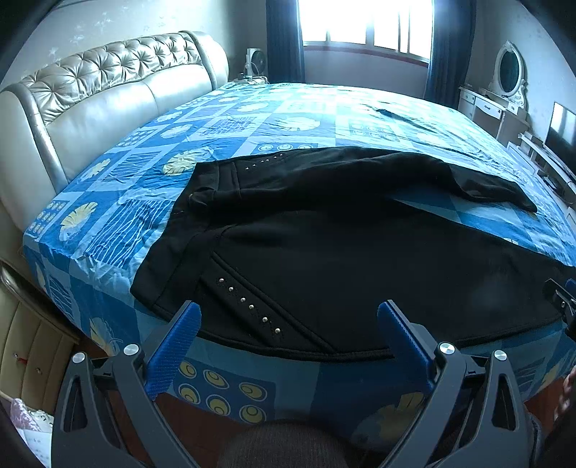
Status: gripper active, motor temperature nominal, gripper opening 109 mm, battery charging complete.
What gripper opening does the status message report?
The reported gripper opening is 109 mm.

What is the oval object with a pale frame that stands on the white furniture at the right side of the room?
The oval object is a mirror.

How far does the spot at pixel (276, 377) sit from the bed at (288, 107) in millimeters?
902

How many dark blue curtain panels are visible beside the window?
There are two dark blue curtain panels visible.

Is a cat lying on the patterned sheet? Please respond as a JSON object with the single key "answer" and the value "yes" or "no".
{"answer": "no"}

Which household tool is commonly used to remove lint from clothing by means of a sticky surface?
A lint roller

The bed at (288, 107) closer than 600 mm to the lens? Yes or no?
no

